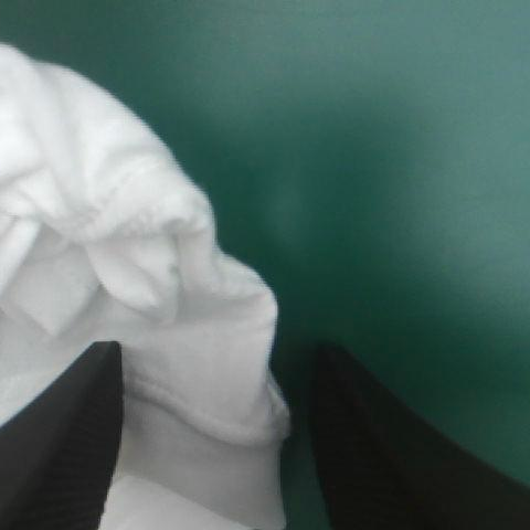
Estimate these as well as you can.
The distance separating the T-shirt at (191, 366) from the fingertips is 0.8 cm.
